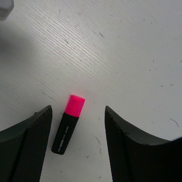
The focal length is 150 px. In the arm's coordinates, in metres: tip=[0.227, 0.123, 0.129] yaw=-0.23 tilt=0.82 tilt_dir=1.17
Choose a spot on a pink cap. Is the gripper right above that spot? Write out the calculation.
Pink cap: at (74, 105)
Going straight down, the gripper lands at: (69, 96)
Offset right in the image ≈ 0.009 m
Offset up in the image ≈ -0.015 m
Image right, in the arm's axes = (cos(yaw), sin(yaw)) = (cos(-0.23), sin(-0.23)) = (0.974, -0.228)
Image up, in the arm's axes = (-sin(yaw), cos(yaw)) = (0.228, 0.974)
Move = offset right × image right + offset up × image up = 0.009 × (0.974, -0.228) + (-0.015) × (0.228, 0.974) = (0.005, -0.017) m
Goal = tip + move = (0.227, 0.123) + (0.005, -0.017) = (0.232, 0.106) m
Distance to move = √(0.005² + (-0.017)²) = 0.018 m
Lined up (within 0.02 m)? 0.018 < 0.02, so yes
